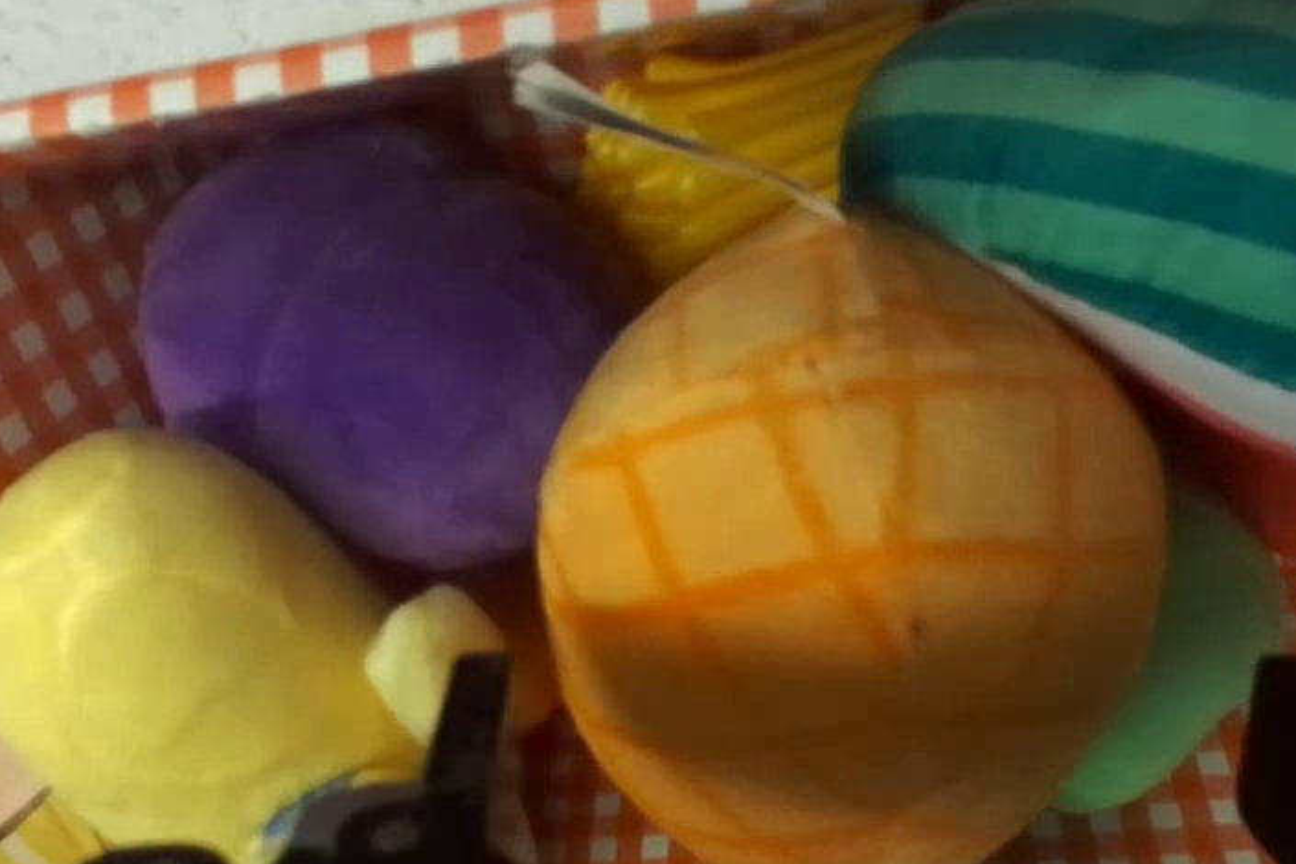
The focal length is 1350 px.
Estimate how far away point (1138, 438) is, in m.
0.162
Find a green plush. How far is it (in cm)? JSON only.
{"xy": [1219, 596], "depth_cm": 21.1}
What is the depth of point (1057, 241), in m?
0.154
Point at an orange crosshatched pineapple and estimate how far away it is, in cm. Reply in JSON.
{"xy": [852, 504], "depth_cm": 14.7}
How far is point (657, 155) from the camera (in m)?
0.197
